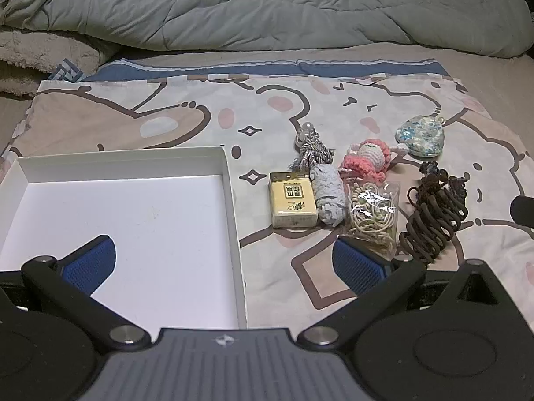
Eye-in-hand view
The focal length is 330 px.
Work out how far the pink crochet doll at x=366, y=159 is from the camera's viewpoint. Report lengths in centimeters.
41.3
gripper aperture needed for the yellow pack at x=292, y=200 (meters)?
0.056
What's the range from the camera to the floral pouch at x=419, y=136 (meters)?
0.487
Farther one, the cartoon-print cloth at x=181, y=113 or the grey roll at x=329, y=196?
cartoon-print cloth
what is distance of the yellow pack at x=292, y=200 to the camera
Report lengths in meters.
0.392
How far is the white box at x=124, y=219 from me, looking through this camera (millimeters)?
407
